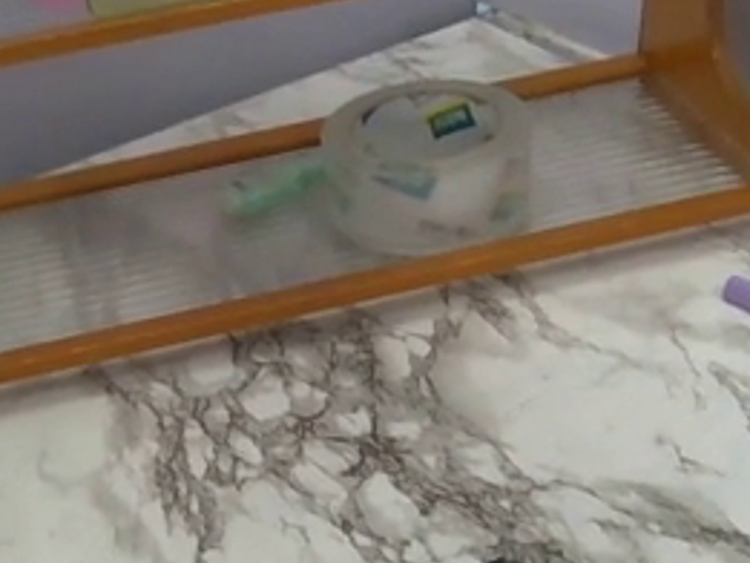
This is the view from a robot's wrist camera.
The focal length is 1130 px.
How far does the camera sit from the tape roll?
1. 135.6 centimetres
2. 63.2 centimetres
2
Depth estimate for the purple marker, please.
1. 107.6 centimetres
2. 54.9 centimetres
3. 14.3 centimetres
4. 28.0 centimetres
2
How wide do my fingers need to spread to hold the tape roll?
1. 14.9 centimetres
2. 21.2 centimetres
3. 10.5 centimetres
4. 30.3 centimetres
3
